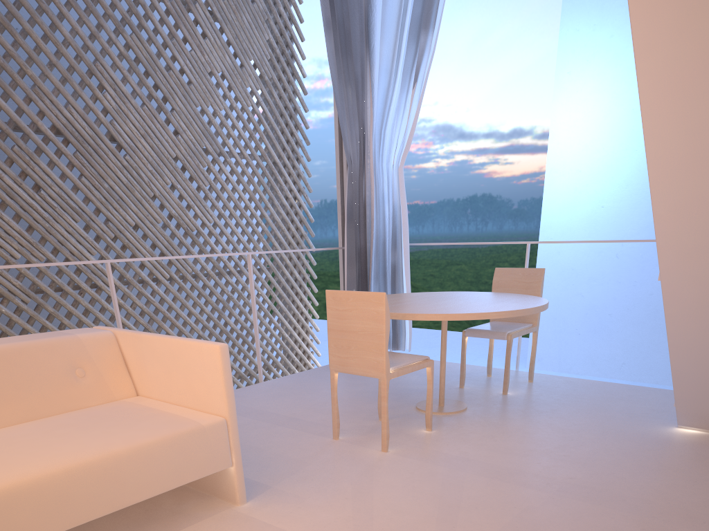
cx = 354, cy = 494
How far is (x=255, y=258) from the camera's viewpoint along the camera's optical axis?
171 inches

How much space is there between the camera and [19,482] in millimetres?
888

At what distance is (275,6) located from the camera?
4082mm

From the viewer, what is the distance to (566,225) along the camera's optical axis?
25.1ft

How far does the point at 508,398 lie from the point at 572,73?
7.33 metres

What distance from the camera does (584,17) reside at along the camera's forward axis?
6.76m

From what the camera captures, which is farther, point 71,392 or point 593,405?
point 593,405

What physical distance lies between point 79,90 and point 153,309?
6.69 ft

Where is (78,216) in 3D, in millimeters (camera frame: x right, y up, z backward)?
(-1531, 1542, -3161)

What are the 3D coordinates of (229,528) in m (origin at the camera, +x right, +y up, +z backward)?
(-0.25, -0.07, -1.16)

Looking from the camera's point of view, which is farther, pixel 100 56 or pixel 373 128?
pixel 100 56

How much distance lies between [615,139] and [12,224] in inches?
278

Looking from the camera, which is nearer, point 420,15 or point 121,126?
point 420,15

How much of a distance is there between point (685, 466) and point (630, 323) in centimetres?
715

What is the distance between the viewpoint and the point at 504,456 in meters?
1.48

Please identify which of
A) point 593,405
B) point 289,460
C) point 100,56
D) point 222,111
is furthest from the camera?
point 222,111

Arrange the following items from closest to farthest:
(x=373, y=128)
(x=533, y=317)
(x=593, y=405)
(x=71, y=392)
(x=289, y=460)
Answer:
(x=71, y=392) < (x=289, y=460) < (x=593, y=405) < (x=533, y=317) < (x=373, y=128)

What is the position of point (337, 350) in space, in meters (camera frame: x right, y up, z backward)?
(-0.05, 0.38, -1.51)

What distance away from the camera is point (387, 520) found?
117cm

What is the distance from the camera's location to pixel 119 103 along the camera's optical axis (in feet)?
10.6

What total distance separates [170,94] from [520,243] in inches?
103

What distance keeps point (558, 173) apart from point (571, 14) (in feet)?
5.52

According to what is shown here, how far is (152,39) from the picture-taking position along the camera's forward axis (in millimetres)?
3307
